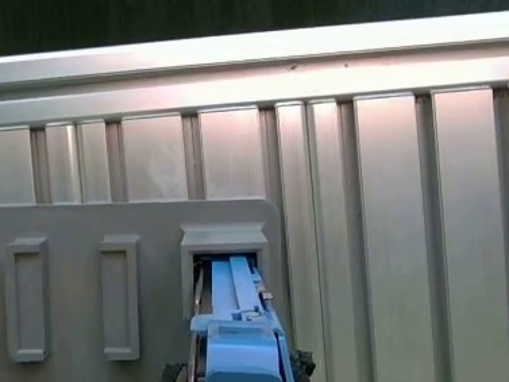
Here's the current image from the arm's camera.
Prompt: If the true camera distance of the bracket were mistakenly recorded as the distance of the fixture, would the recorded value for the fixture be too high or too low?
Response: Too low

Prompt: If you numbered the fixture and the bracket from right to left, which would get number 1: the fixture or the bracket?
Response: The bracket

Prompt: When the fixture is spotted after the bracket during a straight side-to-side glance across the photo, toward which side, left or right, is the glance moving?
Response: Left

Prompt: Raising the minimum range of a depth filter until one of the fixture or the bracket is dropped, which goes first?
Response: The bracket

